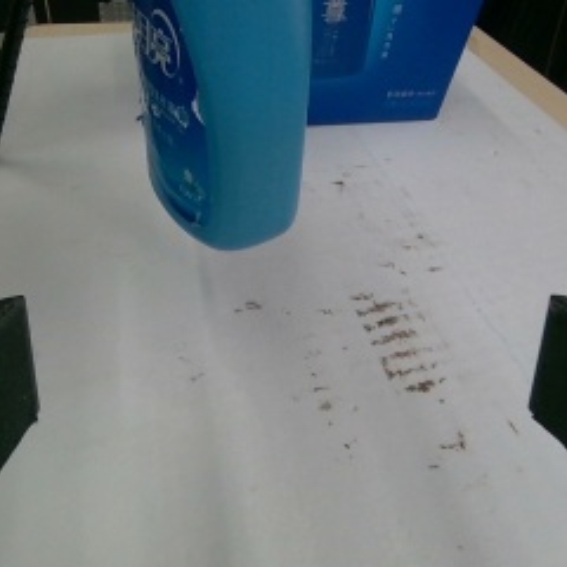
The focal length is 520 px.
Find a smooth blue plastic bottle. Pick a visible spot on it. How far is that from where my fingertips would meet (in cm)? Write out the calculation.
Where the fingertips would meet: pixel (276, 312), depth ~ 11.2 cm
Smooth blue plastic bottle: pixel (223, 53), depth ~ 14.7 cm
Forward = object depth - fingertip depth = 14.7 - 11.2 = 3.5 cm
Right of the fingertips ~ -1.2 cm
Down from the fingertips ~ -7.3 cm
Distance = sqrt(forward**2 + right**2 + down**2) = sqrt(3.5**2 + (-1.2)**2 + (-7.3)**2) = 8.2 cm
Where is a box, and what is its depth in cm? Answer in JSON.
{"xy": [388, 41], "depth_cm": 40.5}
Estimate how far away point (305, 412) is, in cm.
25.6
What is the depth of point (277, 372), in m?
0.27
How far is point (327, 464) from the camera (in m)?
0.24
